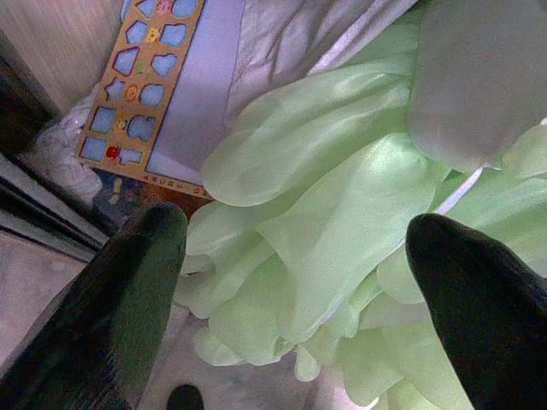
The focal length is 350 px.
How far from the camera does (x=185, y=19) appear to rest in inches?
13.80

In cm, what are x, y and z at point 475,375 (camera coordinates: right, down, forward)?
(4.2, 3.6, 7.3)

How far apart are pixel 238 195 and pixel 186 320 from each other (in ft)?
1.637

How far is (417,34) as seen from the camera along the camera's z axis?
180mm

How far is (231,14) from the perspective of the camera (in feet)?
1.106

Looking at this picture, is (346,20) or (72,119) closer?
(346,20)

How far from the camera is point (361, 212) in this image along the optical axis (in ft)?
0.565

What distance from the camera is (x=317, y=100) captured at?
0.645ft

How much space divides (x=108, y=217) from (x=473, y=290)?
43.3cm

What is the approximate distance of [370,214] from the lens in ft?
0.563

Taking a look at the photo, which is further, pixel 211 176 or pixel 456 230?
pixel 211 176

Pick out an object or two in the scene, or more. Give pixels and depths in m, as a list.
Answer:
- puzzle board (153,80): 0.352 m

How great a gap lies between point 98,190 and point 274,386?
0.465m

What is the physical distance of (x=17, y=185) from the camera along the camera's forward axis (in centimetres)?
27.7

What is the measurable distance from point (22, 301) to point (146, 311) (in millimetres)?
711

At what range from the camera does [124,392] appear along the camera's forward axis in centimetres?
6.5

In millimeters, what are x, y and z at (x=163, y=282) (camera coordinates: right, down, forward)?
(-28, 19, 85)

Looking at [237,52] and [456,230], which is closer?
[456,230]
